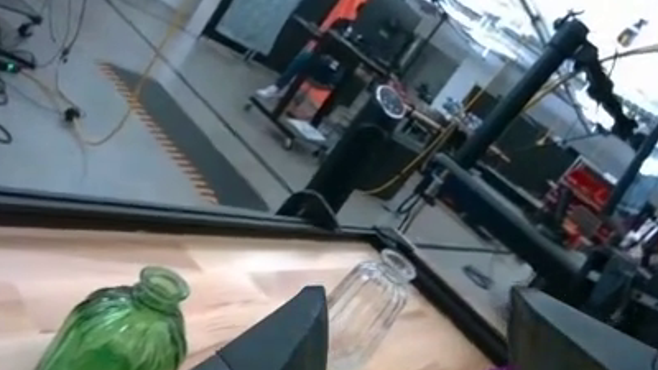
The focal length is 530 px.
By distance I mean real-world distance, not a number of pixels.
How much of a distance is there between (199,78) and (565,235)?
13.077 feet

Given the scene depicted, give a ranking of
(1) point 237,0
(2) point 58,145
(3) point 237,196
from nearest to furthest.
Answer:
(2) point 58,145 → (3) point 237,196 → (1) point 237,0

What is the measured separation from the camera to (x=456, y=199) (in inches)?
44.03

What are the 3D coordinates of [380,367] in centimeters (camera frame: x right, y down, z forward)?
(5.1, 18.0, 51.3)

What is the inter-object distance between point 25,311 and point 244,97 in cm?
475.9

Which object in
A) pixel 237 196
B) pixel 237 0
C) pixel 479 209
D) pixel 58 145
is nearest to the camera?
pixel 479 209

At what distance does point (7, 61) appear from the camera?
8.707ft

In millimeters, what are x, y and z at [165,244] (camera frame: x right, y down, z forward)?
(-142, 52, 476)

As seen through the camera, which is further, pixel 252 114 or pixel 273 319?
pixel 252 114

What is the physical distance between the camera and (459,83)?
15.663 ft

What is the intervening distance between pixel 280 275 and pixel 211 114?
141.52 inches

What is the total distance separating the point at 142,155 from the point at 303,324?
9.165 ft

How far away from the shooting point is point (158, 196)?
8.108ft

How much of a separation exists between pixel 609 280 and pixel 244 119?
4.04 m

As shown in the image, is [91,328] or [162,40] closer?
[91,328]

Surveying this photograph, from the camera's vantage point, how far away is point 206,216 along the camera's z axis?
20.88 inches

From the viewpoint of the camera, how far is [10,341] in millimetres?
297

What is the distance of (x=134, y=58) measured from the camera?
3.95 m

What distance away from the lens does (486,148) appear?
3.825 ft

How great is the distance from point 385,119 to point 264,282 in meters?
1.19

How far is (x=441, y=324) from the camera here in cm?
71.1

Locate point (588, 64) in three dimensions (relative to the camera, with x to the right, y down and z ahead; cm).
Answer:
(55.4, -25.7, 111.0)

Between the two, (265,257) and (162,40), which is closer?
(265,257)
